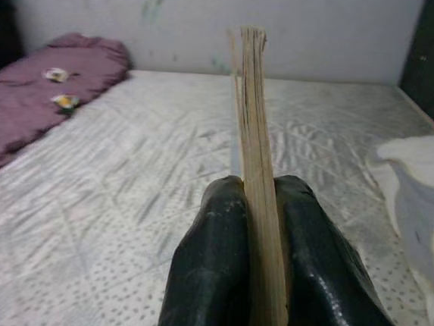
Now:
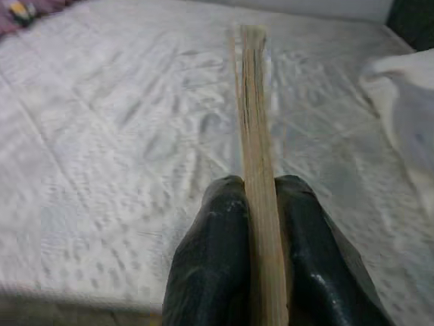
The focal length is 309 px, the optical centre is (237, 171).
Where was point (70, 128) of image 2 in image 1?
[95, 227]
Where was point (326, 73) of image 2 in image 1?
[335, 149]
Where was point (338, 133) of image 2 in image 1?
[343, 221]
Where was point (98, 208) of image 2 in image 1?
[113, 316]
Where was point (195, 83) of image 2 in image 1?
[209, 169]
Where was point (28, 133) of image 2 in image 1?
[60, 234]
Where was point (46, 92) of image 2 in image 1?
[79, 188]
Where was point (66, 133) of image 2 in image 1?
[92, 233]
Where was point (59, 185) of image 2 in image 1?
[82, 291]
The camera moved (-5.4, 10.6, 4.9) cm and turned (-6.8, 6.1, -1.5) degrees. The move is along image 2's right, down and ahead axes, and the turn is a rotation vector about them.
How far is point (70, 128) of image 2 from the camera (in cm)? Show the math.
In image 1: (95, 227)
Lens distortion: small
Corrected for the turn = (95, 227) rotated by (6.8, -6.1, 1.5) degrees = (54, 188)
Disparity in y = 188 - 128 = 60 px
Pixels from centre = 188 - 171 = 17 px
Depth = (focal length × move down - pixels from centre × move ahead) / disparity = (309 × 10.6 - 17 × 4.9) / 60 = (3275.4 - 83.3) / 60 = 3192.1 / 60 = 53.2 cm
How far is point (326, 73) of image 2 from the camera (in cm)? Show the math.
In image 1: (335, 149)
Lens distortion: small
Corrected for the turn = (335, 149) rotated by (6.8, -6.1, 1.5) degrees = (302, 115)
Disparity in y = 115 - 73 = 42 px
Pixels from centre = 115 - 171 = -56 px
Depth = (focal length × move down - pixels from centre × move ahead) / disparity = (309 × 10.6 - (-56) × 4.9) / 42 = (3275.4 - (-274.4)) / 42 = 3549.8 / 42 = 84.5 cm
